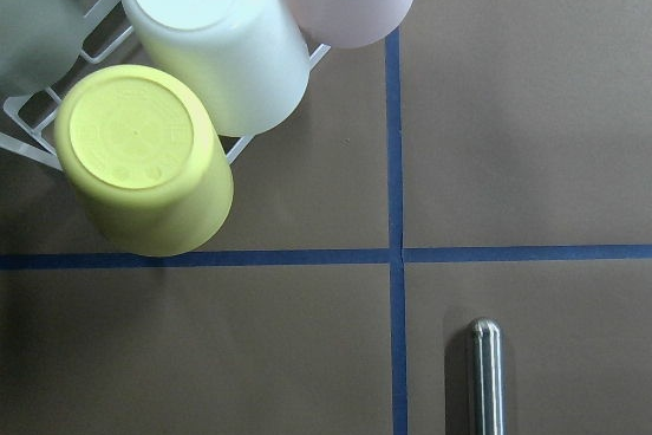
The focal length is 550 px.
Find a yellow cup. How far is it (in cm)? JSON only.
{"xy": [139, 151], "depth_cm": 20.9}
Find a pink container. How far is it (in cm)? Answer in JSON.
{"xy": [343, 17], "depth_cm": 26.9}
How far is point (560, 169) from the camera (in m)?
0.377
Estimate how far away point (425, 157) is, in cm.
37.2
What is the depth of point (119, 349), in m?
0.357
